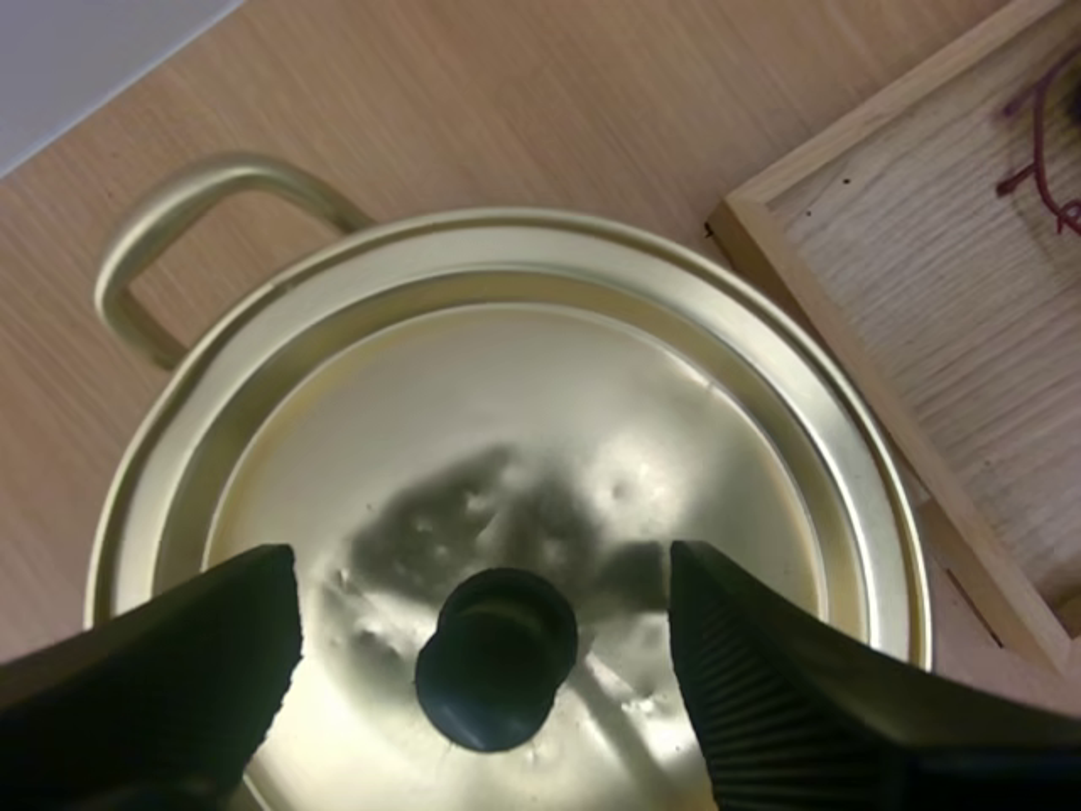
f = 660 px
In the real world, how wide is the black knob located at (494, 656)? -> 2.3 cm
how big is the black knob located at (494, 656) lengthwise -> 3.3 cm
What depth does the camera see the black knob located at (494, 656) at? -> 10.6 cm
